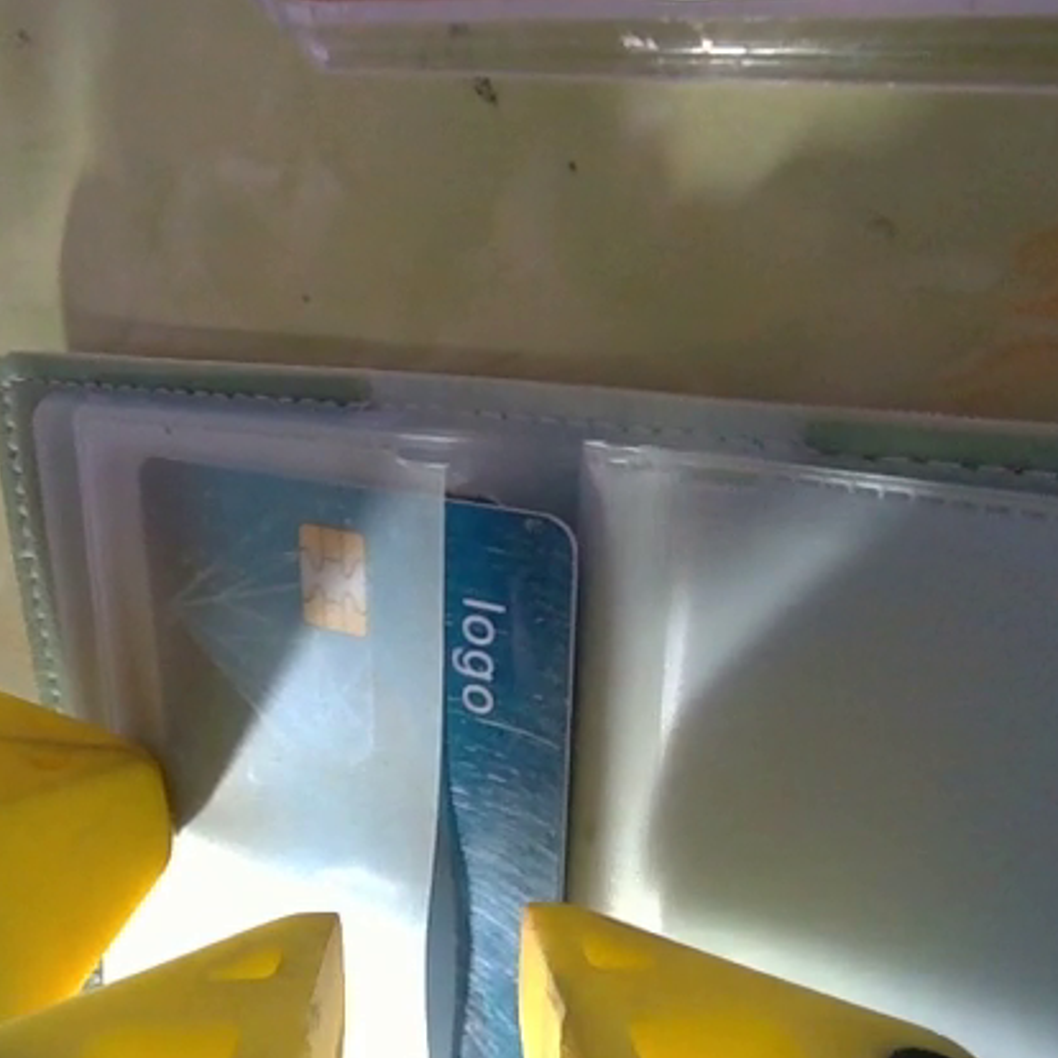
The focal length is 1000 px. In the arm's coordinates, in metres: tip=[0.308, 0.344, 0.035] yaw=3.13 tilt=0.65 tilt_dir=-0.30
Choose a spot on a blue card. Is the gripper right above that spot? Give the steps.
Blue card: pixel (484, 642)
Where the gripper would land: (497, 897)
Gap right in the image ≈ 0.000 m
Gap up in the image ≈ 0.028 m
Image right, in the arm's axes = (cos(yaw), sin(yaw)) = (cos(3.13), sin(3.13)) = (-1.000, 0.012)
Image up, in the arm's axes = (-sin(yaw), cos(yaw)) = (-0.012, -1.000)
Move = gap right × image right + gap up × image up = 0.000 × (-1.000, 0.012) + 0.028 × (-0.012, -1.000) = (0.000, -0.028) m
Goal = tip + move = (0.308, 0.344) + (0.000, -0.028) = (0.308, 0.316) m
Distance to move = √(0.000² + (-0.028)²) = 0.028 m
Lined up (within 0.02 m)? 0.028 ≥ 0.02, so no
